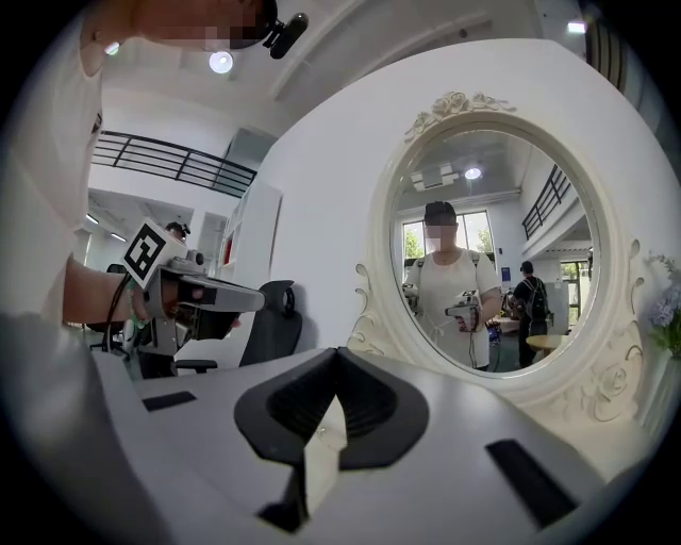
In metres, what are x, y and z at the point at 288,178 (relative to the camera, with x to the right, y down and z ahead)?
(-0.449, -0.775, 1.229)

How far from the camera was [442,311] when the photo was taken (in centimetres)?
28.8

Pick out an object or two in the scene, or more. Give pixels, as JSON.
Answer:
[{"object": "mirror", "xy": [490, 257]}]

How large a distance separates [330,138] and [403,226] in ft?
2.626

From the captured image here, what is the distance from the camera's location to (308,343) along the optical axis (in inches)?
26.43

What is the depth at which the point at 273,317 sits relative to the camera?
2.433ft

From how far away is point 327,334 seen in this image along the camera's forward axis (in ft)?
1.951

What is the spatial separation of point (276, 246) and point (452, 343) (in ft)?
3.811

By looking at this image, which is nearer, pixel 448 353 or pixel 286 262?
pixel 448 353

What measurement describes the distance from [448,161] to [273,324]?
90.2cm

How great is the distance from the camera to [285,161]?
57.53 inches

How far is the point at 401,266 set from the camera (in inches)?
14.09

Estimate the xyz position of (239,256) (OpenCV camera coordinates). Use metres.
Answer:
(-0.694, -0.089, 0.990)

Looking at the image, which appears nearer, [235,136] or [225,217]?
[225,217]

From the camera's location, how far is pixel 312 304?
2.274ft

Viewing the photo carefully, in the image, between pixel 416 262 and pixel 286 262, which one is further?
pixel 286 262

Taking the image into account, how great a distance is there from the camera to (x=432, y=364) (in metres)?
0.247

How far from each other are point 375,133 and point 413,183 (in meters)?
0.344
